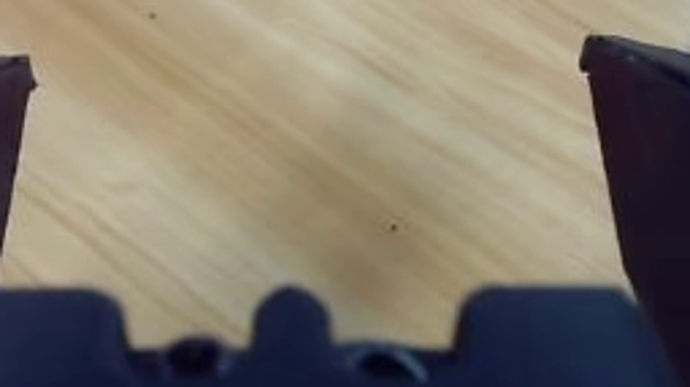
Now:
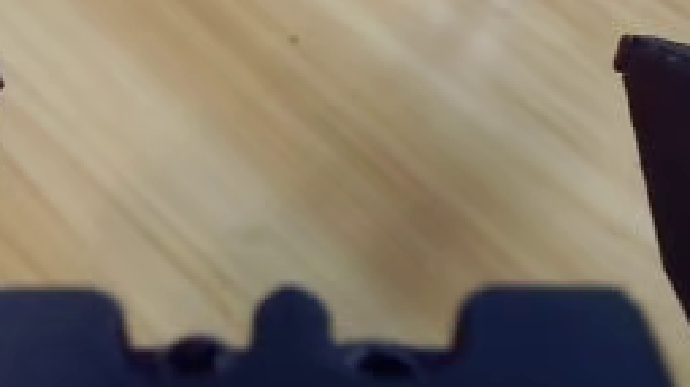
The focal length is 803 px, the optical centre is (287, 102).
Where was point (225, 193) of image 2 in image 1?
[99, 150]
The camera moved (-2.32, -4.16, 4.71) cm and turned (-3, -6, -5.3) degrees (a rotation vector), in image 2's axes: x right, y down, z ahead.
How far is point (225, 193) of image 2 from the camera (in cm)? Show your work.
Match in image 1: (99, 150)
Lens distortion: small
Corrected for the turn = (99, 150) rotated by (3, 6, 5.3) degrees = (184, 94)
Shift in y = 94 - 193 = -99 px
Pixels from centre = 94 - 102 = -8 px
Depth = (focal length * move down - pixels from centre * move ahead) / shift = (803 * (-4.16) - (-8) * 4.71) / (-99) = (-3340.48 - (-37.68)) / (-99) = -3302.8 / (-99) = 33.4 cm
